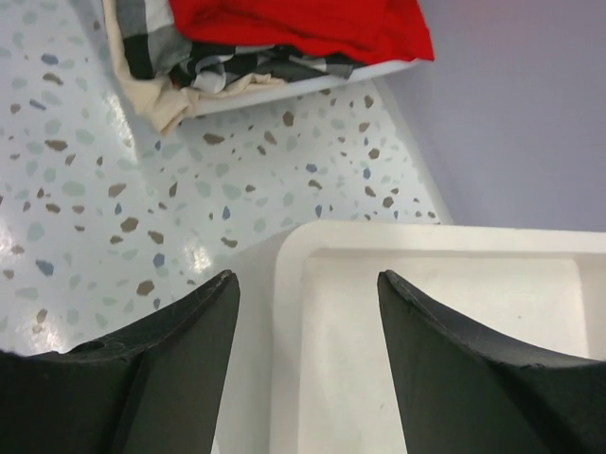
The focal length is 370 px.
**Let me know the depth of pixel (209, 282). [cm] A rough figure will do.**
Roughly 12 cm.

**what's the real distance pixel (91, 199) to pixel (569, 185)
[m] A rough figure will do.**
Roughly 0.52 m in a straight line.

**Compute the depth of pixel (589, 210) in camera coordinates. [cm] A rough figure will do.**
Roughly 40 cm.

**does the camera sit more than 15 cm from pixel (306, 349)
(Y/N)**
Y

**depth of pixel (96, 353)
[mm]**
Estimated at 69 mm.

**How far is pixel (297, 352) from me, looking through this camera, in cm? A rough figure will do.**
The camera is 18 cm from pixel (297, 352).

